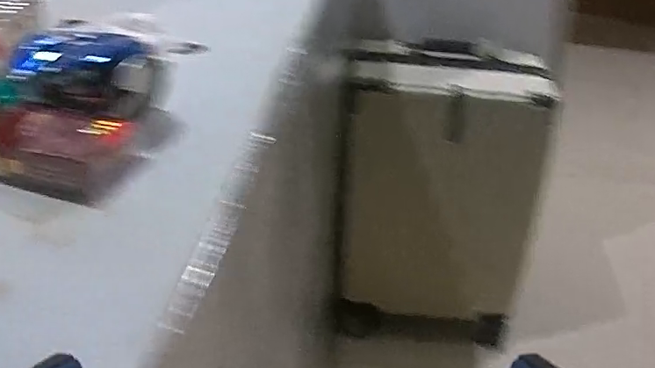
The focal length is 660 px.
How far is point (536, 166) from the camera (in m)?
1.05
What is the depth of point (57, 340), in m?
0.26
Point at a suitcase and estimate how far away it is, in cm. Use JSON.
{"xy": [445, 122], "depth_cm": 103.3}
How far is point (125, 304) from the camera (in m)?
0.28
